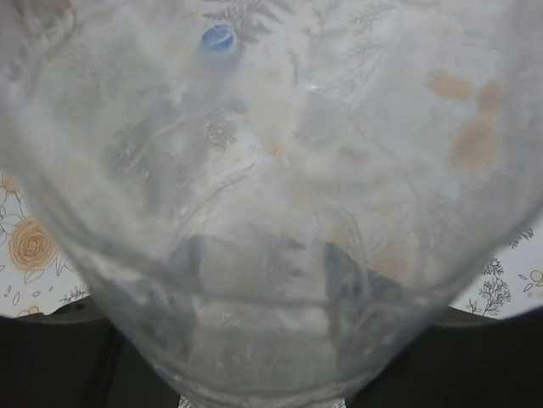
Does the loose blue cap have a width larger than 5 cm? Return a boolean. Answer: false
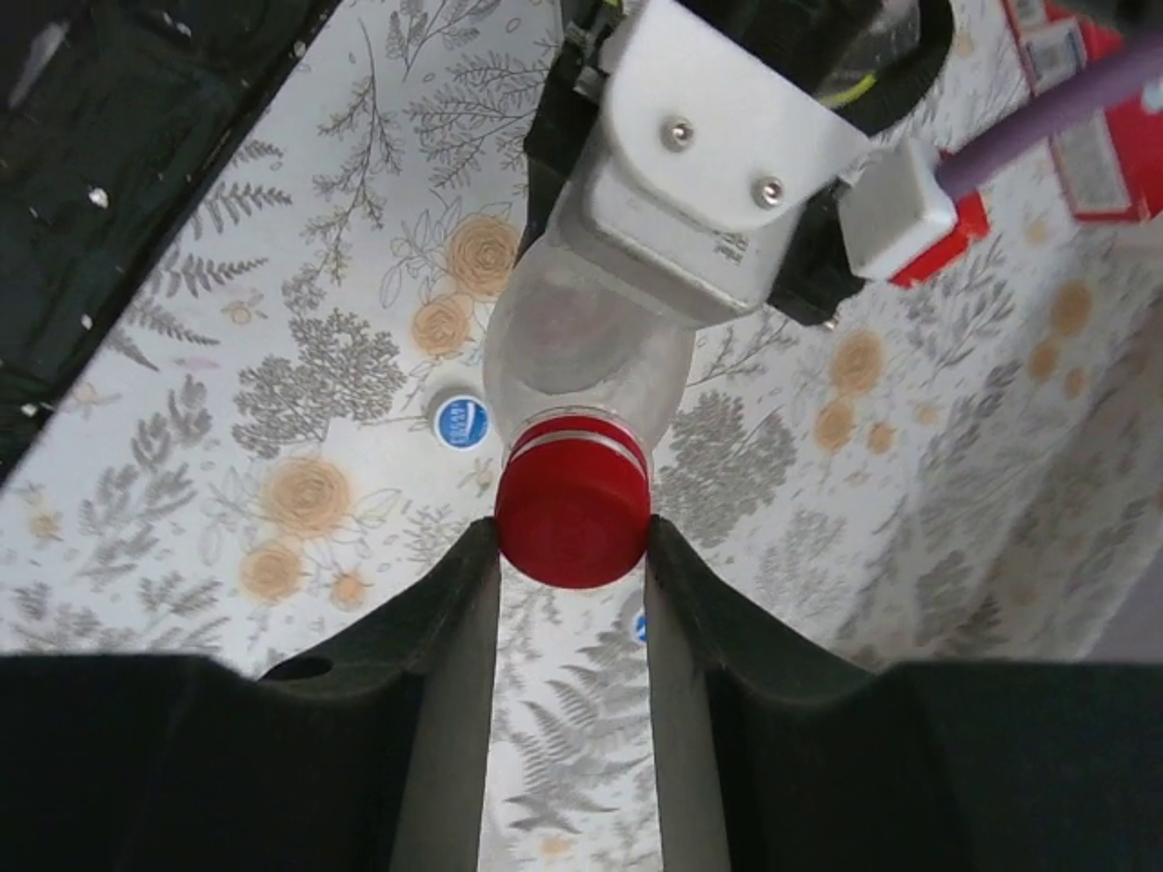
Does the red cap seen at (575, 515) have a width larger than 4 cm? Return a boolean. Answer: false
